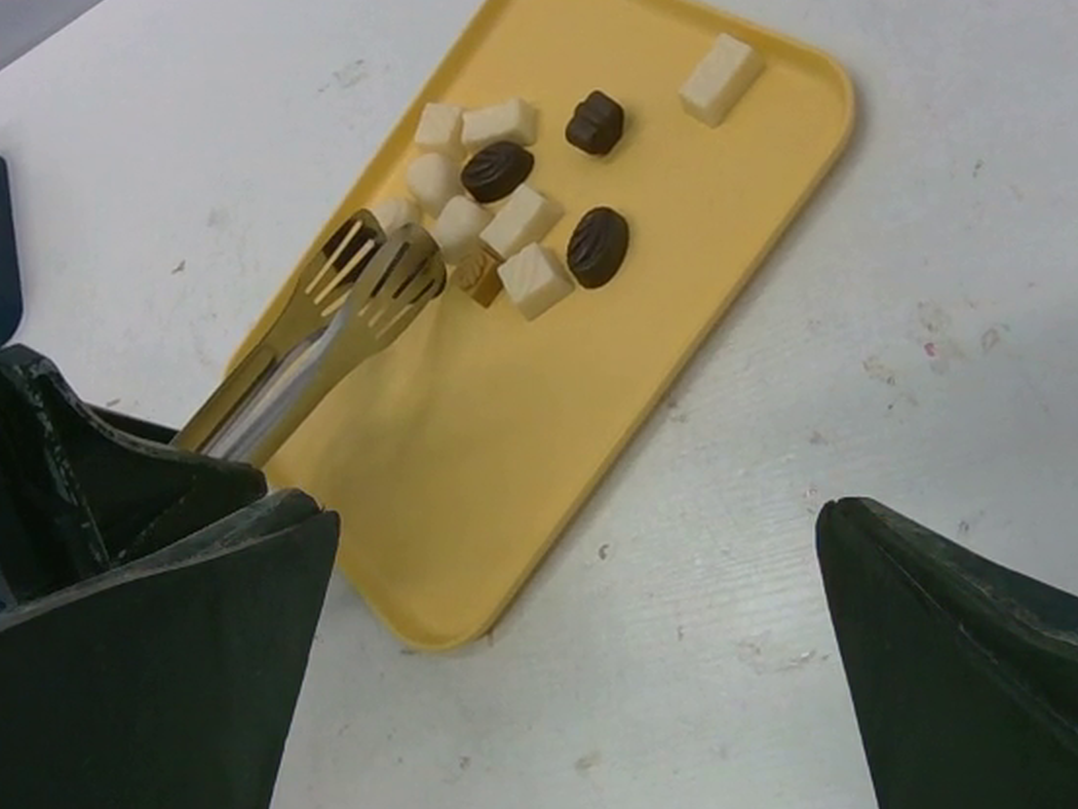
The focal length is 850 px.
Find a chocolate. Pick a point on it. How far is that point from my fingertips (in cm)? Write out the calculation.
Where the fingertips would meet: at (571, 510), depth: about 14.9 cm
Chocolate: at (597, 250), depth: about 36.8 cm
Forward = object depth - fingertip depth = 36.8 - 14.9 = 21.9 cm
Right of the fingertips: about 0.7 cm
Down from the fingertips: about -8.6 cm
Straight-line distance = sqrt(forward^2 + right^2 + down^2) = sqrt(21.9^2 + 0.7^2 + (-8.6)^2) = 23.5 cm
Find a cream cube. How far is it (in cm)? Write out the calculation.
Position in the image: (718, 84)
Edge pixels: (694, 117), (746, 44)
Apparent span = sqrt((746 - 694)^2 + (117 - 44)^2) = 90 px
Real span: about 3.7 cm
Distance from the camera = focal length * real span / apparent span = 850 * 3.7 / 90 = 34.9 cm
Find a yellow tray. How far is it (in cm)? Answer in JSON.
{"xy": [459, 445], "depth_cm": 39.0}
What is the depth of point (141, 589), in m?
0.094
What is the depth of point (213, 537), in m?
0.118
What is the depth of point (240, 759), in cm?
11.3
